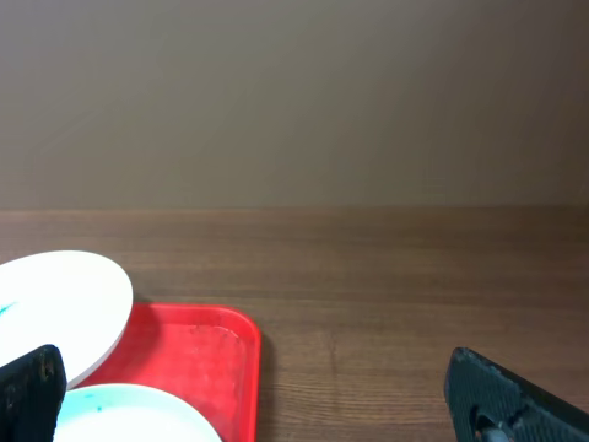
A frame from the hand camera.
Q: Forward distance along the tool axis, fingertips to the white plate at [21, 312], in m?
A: 0.237 meters forward.
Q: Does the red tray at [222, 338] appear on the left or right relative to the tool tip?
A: The red tray at [222, 338]? left.
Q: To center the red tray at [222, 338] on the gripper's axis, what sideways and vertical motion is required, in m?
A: It's 0.032 meters to the left and 0.181 meters down in the gripper's frame.
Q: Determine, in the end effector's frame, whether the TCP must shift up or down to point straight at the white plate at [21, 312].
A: Shift down.
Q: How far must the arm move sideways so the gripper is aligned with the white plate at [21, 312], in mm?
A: 228 millimeters to the left, roughly.
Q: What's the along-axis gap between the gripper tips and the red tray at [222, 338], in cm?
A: 21.6 centimeters in the pointing direction.
